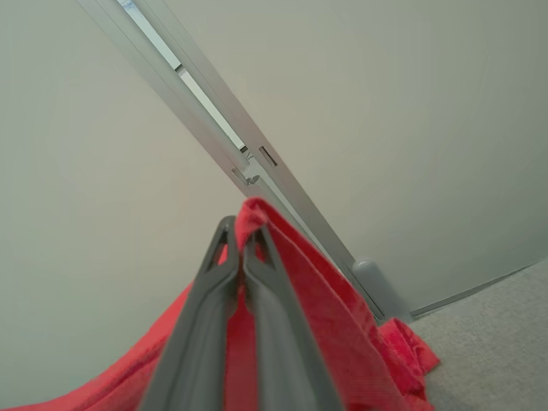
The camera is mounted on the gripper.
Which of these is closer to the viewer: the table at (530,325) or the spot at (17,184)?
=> The table at (530,325) sits closer.
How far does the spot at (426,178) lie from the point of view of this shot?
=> Maybe 47.7 cm.
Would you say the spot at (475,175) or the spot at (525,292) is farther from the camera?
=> I'd go with the spot at (475,175).
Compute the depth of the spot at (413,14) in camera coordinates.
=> About 38.3 cm.
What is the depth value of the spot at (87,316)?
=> Roughly 58.4 cm.
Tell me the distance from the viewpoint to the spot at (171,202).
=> Close to 48.0 cm.
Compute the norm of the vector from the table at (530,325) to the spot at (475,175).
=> About 28.6 cm apart.
